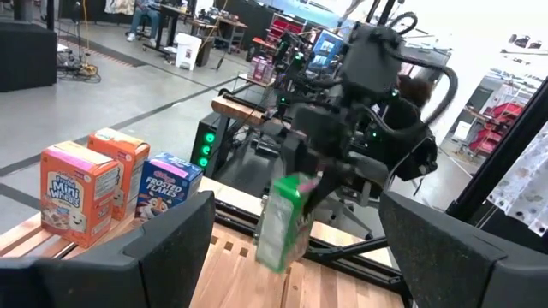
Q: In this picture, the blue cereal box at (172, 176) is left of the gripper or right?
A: Left.
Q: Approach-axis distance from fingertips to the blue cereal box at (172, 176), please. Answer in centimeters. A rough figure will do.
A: 25 cm.
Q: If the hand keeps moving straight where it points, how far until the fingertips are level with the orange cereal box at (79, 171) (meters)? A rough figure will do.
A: 0.20 m.
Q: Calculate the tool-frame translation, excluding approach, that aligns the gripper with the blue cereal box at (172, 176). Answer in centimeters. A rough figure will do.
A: Left by 15 cm, then down by 10 cm.
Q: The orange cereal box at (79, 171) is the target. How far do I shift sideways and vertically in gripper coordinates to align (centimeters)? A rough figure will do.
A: Left by 24 cm, then down by 7 cm.
